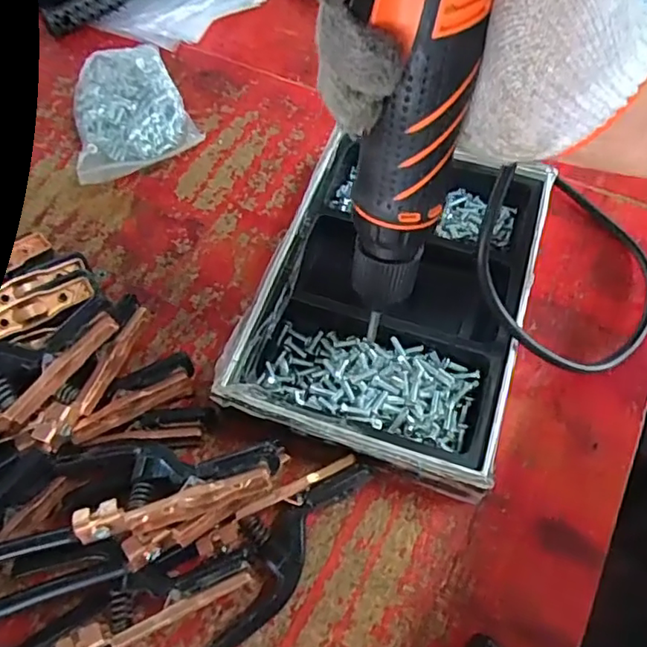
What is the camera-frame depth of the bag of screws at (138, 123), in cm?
46.3
